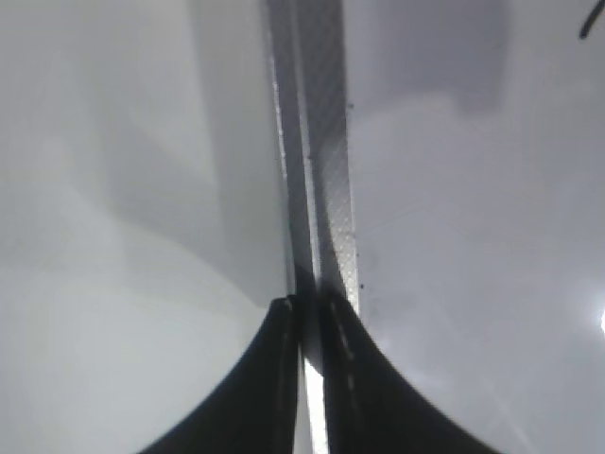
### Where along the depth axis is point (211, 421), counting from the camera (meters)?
0.068 m

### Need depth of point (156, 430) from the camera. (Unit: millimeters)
155 mm

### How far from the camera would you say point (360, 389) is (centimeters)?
7.8 cm

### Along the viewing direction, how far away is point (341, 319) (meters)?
0.102 m

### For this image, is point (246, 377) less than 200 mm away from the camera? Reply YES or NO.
YES

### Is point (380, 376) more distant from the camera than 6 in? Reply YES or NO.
NO

